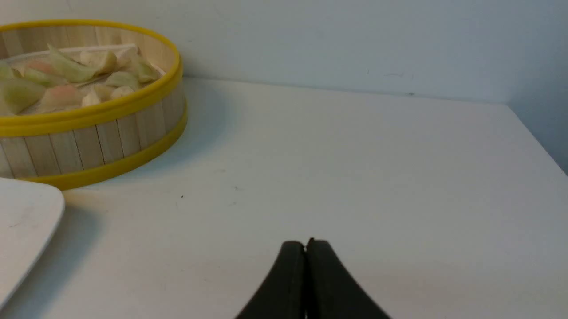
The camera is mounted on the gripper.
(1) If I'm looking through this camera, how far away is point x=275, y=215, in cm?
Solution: About 35.1 cm.
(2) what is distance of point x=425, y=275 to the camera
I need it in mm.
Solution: About 305 mm.
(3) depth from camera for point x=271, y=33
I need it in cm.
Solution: About 52.6 cm.
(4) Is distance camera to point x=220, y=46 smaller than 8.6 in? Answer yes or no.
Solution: No.
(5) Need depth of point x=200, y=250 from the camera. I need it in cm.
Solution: About 31.3 cm.
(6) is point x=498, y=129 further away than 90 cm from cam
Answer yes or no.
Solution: No.
